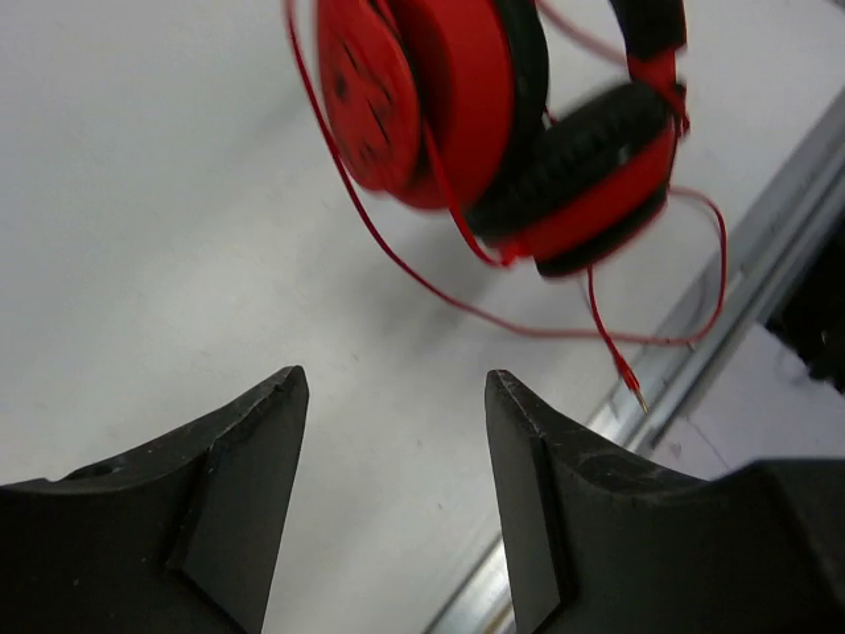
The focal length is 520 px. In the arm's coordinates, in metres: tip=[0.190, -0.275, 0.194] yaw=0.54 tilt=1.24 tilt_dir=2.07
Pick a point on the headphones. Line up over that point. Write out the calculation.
Headphones: at (436, 85)
Spot straight below the gripper: (371, 448)
Gap right in the picture ≈ 0.011 m
Gap up in the picture ≈ 0.098 m
Picture right, in the arm's axes = (cos(yaw), sin(yaw)) = (cos(0.54), sin(0.54)) = (0.858, 0.514)
Picture up, in the arm's axes = (-sin(yaw), cos(yaw)) = (-0.514, 0.858)
Move = gap right × picture right + gap up × picture up = 0.011 × (0.858, 0.514) + 0.098 × (-0.514, 0.858) = (-0.041, 0.090) m
New position = tip + move = (0.190, -0.275) + (-0.041, 0.090) = (0.149, -0.185) m
Distance to move = √((-0.041)² + 0.090²) = 0.099 m
Lined up to begin with (within 0.02 m)? 0.099 ≥ 0.02, so no
